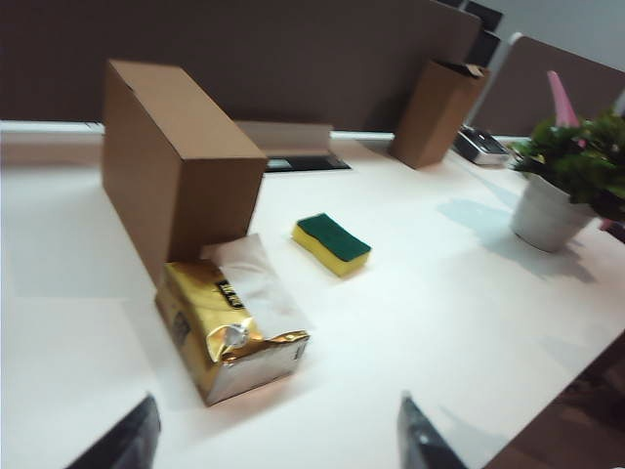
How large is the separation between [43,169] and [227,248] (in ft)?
1.044

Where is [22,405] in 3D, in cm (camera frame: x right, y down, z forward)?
(-23.1, 13.2, 34.4)

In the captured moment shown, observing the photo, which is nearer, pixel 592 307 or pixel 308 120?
pixel 592 307

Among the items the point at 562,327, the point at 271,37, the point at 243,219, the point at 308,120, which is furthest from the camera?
the point at 308,120

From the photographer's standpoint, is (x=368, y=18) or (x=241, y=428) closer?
(x=241, y=428)

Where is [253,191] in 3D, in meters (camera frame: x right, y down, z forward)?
(-0.070, -0.046, 0.459)

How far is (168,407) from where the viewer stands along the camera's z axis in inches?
15.08

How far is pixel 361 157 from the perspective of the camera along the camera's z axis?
1.033 meters

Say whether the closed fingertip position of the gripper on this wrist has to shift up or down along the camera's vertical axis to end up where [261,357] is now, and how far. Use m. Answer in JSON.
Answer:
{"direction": "down", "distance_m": 0.072}

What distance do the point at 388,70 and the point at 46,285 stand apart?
0.817m

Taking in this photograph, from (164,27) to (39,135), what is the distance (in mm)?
245

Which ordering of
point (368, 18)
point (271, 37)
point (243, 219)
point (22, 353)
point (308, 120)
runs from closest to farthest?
1. point (22, 353)
2. point (243, 219)
3. point (271, 37)
4. point (368, 18)
5. point (308, 120)

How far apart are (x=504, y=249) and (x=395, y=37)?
1.629 feet

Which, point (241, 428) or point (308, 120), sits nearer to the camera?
point (241, 428)

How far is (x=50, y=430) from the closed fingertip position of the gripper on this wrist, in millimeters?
330

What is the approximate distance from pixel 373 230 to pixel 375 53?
41.8cm

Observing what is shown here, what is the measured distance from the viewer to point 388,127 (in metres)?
1.142

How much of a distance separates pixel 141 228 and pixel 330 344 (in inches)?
9.95

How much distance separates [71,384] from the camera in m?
0.372

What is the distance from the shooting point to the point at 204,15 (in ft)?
2.235

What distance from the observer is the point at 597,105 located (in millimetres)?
1864

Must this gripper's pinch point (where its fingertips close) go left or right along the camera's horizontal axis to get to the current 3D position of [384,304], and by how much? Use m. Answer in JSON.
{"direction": "right", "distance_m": 0.095}

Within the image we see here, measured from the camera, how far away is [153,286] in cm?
49.1

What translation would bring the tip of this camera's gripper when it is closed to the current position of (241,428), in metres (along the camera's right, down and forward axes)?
(-0.060, 0.131, 0.295)

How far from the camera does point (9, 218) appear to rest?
0.504 m

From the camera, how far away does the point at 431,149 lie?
3.548ft

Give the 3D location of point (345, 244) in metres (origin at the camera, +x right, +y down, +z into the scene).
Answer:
(0.035, 0.013, 0.641)
